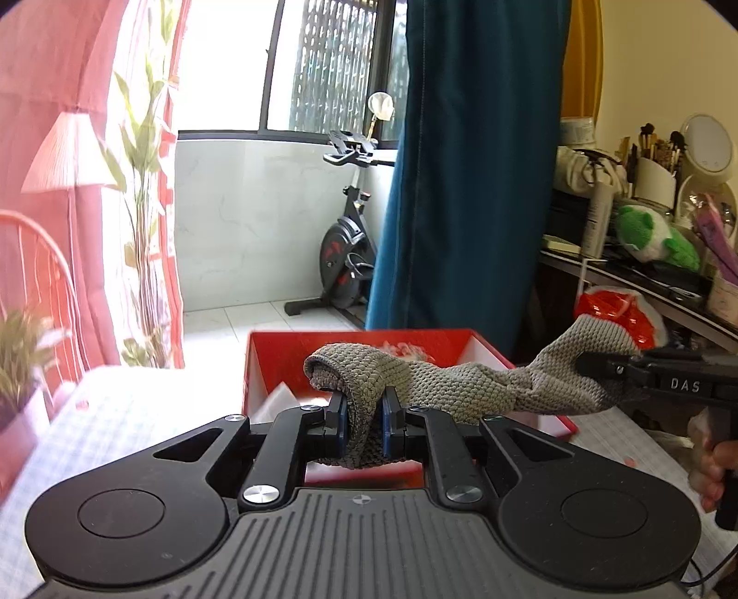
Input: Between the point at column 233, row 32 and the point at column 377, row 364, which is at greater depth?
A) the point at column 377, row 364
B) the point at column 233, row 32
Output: B) the point at column 233, row 32
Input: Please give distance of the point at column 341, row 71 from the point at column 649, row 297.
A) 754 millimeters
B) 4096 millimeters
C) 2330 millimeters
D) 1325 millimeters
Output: C) 2330 millimeters
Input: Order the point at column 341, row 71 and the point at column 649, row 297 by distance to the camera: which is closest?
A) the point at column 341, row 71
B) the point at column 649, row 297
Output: B) the point at column 649, row 297
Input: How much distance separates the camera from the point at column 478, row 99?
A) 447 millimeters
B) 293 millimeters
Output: A) 447 millimeters
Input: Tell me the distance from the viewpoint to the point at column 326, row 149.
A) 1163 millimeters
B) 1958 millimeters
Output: B) 1958 millimeters
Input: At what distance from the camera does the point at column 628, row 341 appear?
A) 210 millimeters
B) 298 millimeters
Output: A) 210 millimeters
